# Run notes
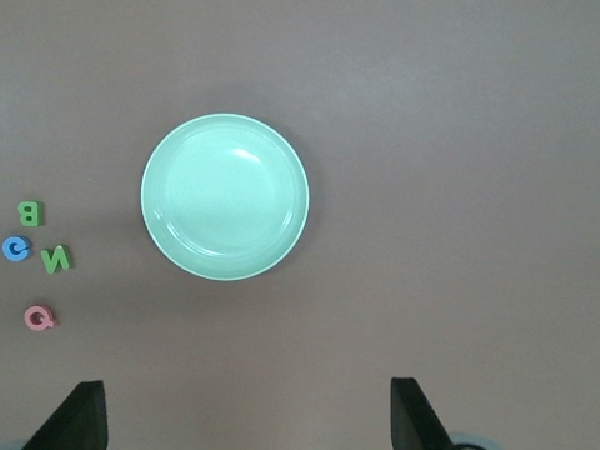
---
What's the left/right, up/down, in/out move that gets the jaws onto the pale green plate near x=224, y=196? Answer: The pale green plate near x=224, y=196 is 0.053 meters to the left, 0.028 meters up and 0.435 meters forward.
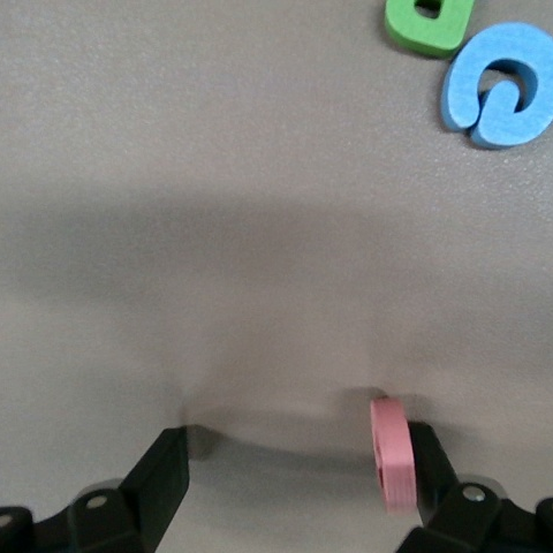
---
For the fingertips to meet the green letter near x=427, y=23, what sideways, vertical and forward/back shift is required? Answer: 0.037 meters to the right, 0.132 meters up and 0.031 meters back to get there.
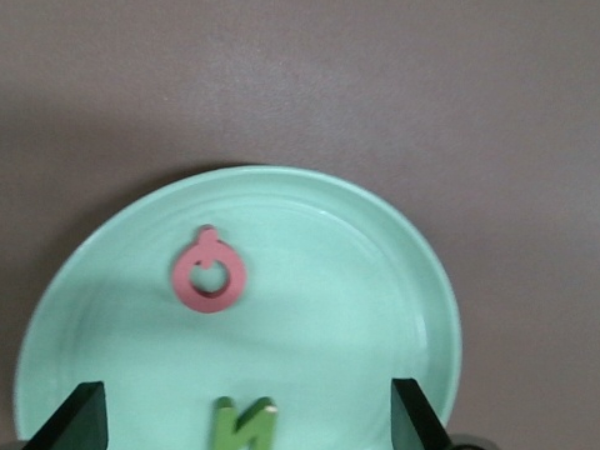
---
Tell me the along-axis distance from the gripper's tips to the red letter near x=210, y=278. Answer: The red letter near x=210, y=278 is 0.061 meters ahead.
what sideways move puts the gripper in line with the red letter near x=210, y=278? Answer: 0.020 meters to the left, approximately.
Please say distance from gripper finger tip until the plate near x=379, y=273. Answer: About 0.102 meters straight-line.
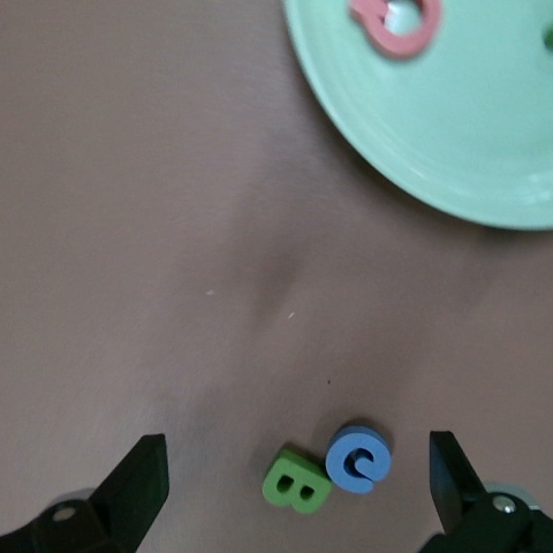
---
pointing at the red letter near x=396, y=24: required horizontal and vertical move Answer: Adjust 0.041 meters to the right and 0.164 meters up.
